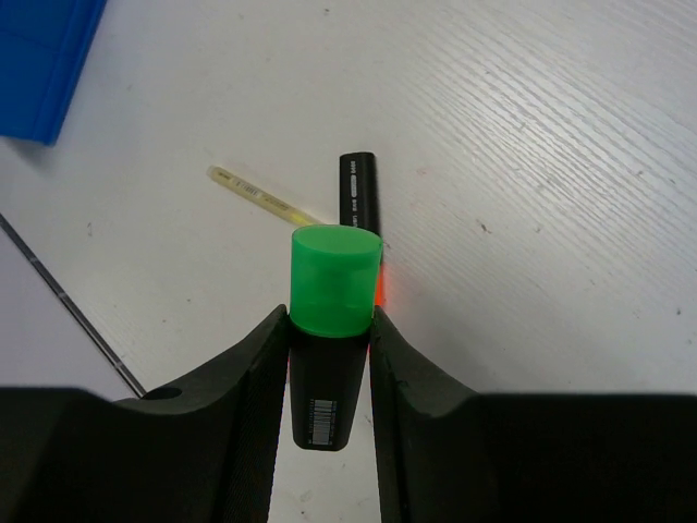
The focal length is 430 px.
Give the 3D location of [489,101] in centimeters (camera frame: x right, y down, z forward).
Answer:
(8.3, -9.8, 25.1)

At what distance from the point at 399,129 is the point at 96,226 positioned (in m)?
0.29

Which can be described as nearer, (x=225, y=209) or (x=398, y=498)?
(x=398, y=498)

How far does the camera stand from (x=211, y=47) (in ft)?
1.06

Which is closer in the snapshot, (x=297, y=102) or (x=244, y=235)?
(x=297, y=102)

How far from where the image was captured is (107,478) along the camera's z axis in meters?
0.04

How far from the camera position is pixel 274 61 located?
30.3 centimetres

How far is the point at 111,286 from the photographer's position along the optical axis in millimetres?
388

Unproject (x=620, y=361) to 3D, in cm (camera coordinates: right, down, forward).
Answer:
(15.1, 5.2, 23.5)

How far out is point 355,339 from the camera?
0.444ft

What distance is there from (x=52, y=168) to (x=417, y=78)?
35.8 cm

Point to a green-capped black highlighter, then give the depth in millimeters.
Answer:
[333,289], 123 millimeters

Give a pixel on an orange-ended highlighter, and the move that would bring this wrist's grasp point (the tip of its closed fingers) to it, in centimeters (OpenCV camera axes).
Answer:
(358,192), offset (1.3, -6.5, 12.4)

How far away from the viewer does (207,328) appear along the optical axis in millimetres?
348

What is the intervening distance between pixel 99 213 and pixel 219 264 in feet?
0.47

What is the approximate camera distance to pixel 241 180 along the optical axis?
0.32 m

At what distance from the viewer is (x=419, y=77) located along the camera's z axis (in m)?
0.27

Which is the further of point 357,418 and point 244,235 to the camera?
point 244,235

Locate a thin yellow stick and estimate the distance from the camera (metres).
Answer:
(257,194), 0.309 metres

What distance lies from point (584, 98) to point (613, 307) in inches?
4.58
